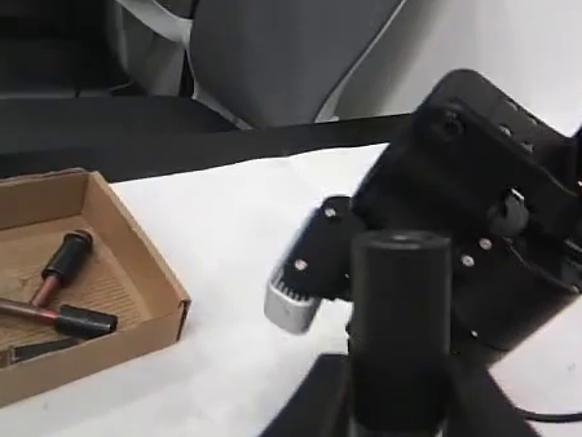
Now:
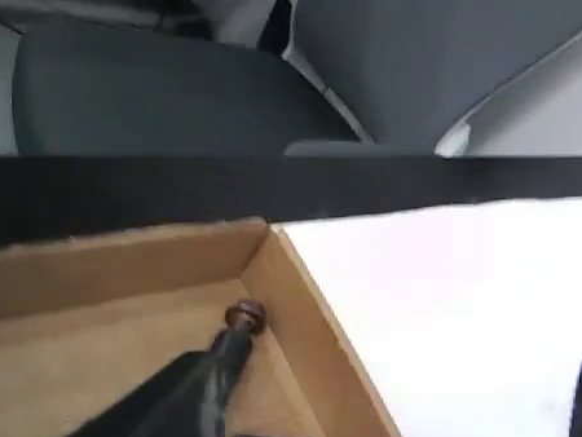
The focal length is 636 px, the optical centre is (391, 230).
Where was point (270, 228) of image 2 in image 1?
[89, 173]
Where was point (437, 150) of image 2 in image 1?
hidden
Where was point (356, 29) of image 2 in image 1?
[236, 59]
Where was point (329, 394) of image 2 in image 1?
[134, 263]
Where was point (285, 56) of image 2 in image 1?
[194, 97]
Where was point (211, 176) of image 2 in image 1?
[64, 160]
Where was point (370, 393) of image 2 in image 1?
[152, 251]
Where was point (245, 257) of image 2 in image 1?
[78, 197]
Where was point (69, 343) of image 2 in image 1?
out of view
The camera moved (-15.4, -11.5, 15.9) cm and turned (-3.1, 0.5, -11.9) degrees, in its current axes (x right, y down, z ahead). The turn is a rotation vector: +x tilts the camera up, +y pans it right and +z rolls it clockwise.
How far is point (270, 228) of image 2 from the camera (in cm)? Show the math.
Match in image 1: (89, 173)
Lens distortion: small
Corrected for the turn = (89, 173) rotated by (3.1, -0.5, 11.9) degrees = (102, 75)
Disparity in x = 102 - 270 = -168 px
Pixels from centre = 102 - 391 = -289 px
Depth = (focal length × move right - pixels from centre × move ahead) / disparity = (636 × (-15.4) - (-289) × 15.9) / (-168) = (-9794.4 - (-4595.1)) / (-168) = -5199.3 / (-168) = 30.9 cm
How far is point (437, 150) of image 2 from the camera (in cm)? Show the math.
Match in image 1: hidden, so can't triangulate
Depth by eye ≈ 81.2 cm
